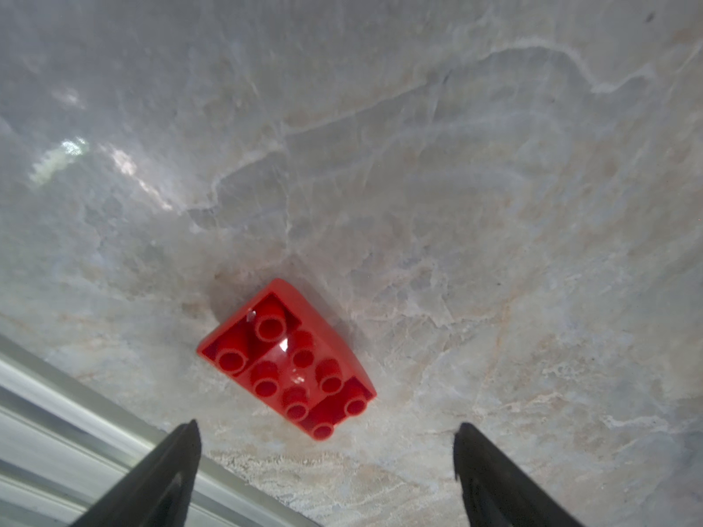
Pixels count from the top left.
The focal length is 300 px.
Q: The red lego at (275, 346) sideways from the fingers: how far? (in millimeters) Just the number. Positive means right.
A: -16
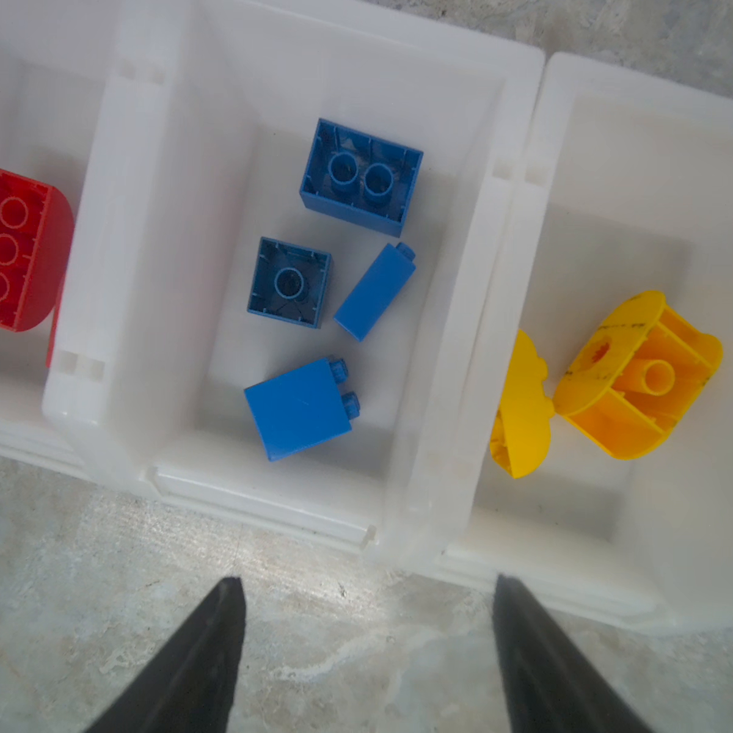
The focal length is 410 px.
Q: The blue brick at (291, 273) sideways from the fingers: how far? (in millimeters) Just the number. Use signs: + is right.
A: -33
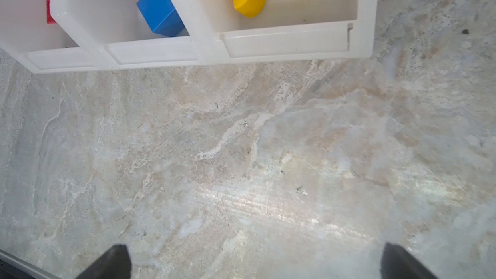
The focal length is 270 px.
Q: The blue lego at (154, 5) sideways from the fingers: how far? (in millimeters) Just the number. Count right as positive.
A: -88
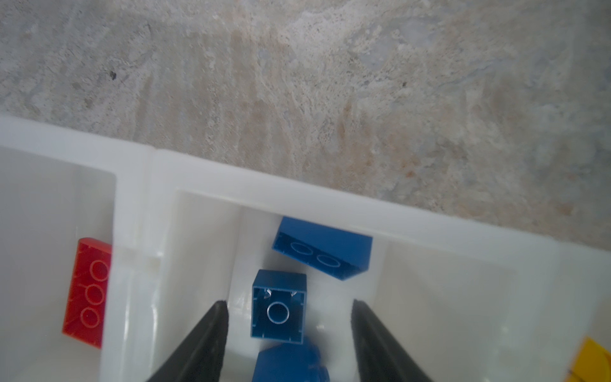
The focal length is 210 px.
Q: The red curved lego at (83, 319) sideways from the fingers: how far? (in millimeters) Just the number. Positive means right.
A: -136
